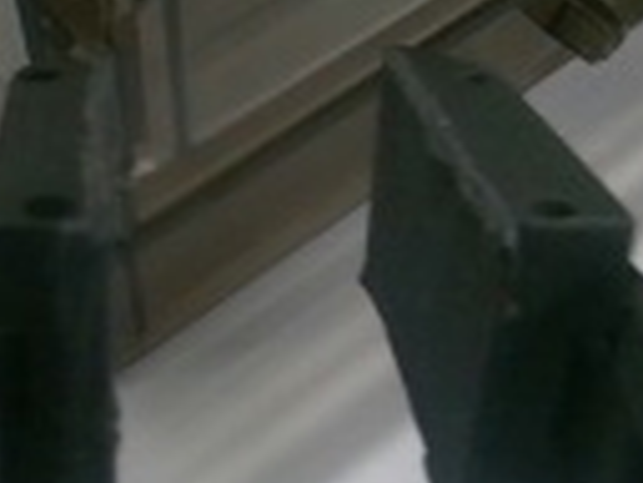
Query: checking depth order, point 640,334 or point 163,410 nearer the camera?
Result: point 640,334
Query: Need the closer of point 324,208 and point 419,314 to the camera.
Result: point 419,314
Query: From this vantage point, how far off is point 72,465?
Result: 3 inches
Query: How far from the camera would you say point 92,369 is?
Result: 3 inches
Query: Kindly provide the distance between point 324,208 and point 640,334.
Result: 4 inches
